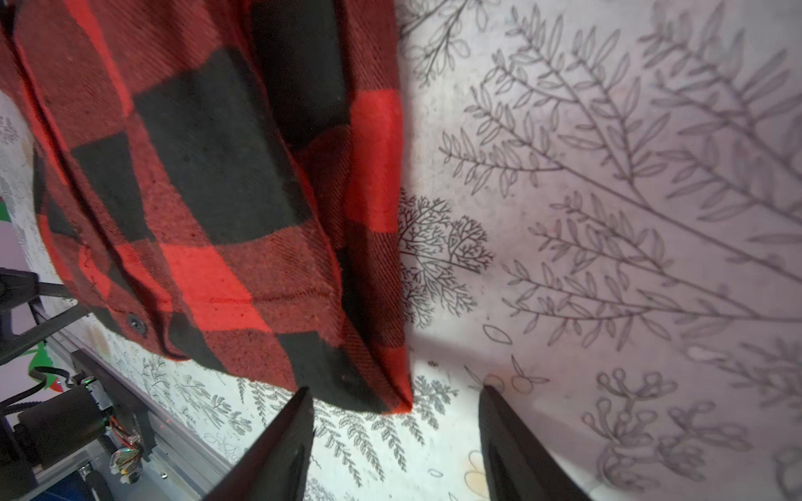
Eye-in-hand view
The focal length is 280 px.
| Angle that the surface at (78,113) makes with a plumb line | 73 deg |
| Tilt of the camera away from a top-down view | 32 deg |
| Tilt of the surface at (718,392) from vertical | 90 deg |
